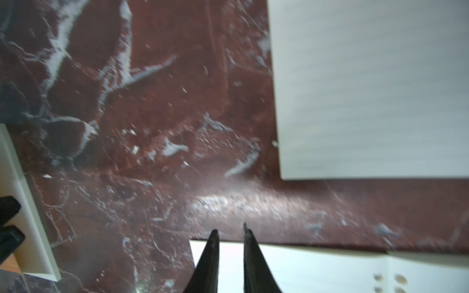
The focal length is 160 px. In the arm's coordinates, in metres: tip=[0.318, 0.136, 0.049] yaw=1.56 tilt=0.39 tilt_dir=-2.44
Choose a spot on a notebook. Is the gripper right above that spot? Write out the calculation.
Notebook: pixel (370, 61)
Spot straight below the gripper: (244, 203)
Error right in the picture ≈ 0.070 m
Error up in the picture ≈ 0.094 m
Picture right, in the arm's axes = (cos(yaw), sin(yaw)) = (cos(1.56), sin(1.56)) = (0.011, 1.000)
Picture up, in the arm's axes = (-sin(yaw), cos(yaw)) = (-1.000, 0.011)
Move = error right × picture right + error up × picture up = 0.070 × (0.011, 1.000) + 0.094 × (-1.000, 0.011) = (-0.093, 0.071) m
New position = tip + move = (0.318, 0.136) + (-0.093, 0.071) = (0.225, 0.207) m
Length of the move = √((-0.093)² + 0.071²) = 0.117 m
Lined up (within 0.02 m)? 0.117 ≥ 0.02, so no
